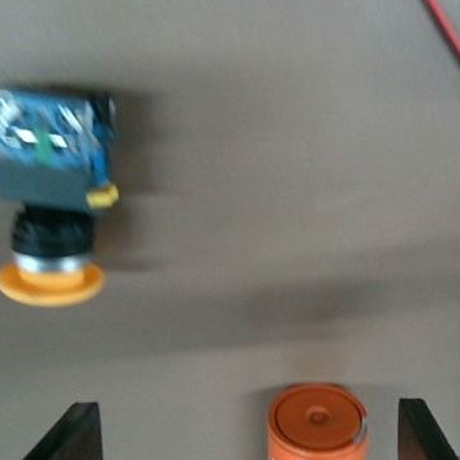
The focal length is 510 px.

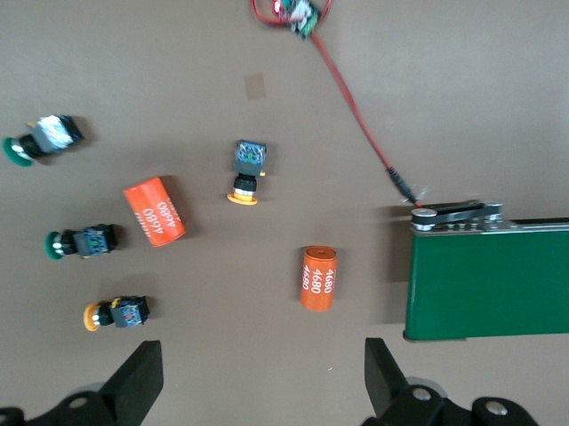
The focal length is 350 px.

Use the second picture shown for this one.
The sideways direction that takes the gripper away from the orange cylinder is right.
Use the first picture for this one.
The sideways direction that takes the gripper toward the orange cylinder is right.
